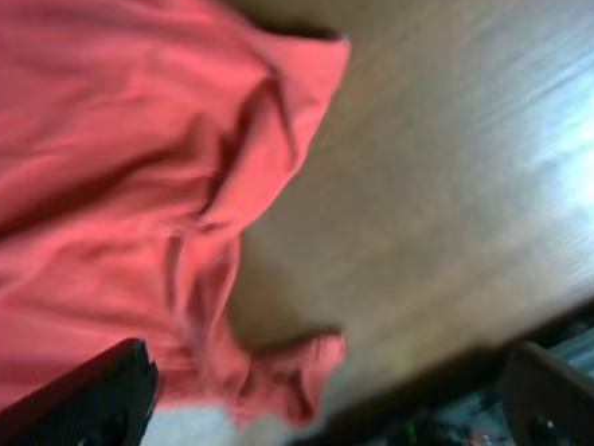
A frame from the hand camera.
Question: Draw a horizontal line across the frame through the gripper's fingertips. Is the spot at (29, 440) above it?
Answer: No.

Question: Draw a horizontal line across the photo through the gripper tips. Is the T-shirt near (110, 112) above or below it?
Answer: The T-shirt near (110, 112) appears above the gripper tips in the photo.

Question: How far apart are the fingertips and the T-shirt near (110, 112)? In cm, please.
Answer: My estimate: 26.0 cm.

